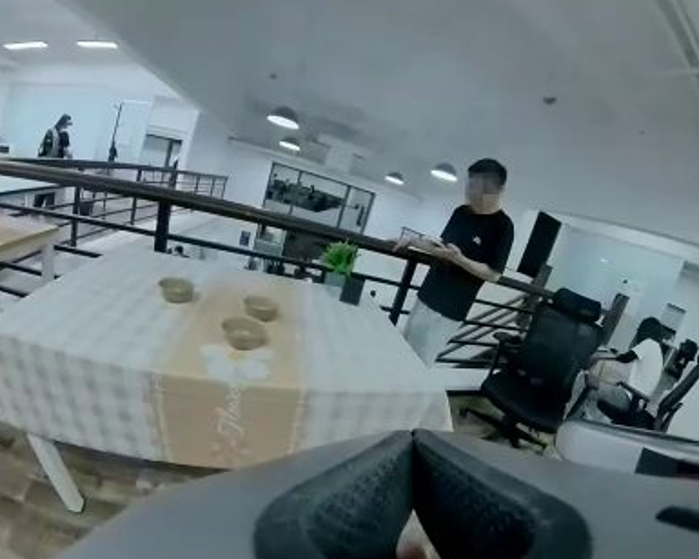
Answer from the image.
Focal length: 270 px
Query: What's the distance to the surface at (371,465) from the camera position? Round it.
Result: Roughly 8 centimetres
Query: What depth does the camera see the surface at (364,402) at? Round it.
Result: Roughly 68 centimetres
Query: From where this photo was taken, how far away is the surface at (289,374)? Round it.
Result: Roughly 67 centimetres
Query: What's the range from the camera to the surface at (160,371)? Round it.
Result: Roughly 55 centimetres
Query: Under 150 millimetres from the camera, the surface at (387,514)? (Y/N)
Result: Y
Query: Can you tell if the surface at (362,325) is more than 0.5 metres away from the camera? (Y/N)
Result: Y
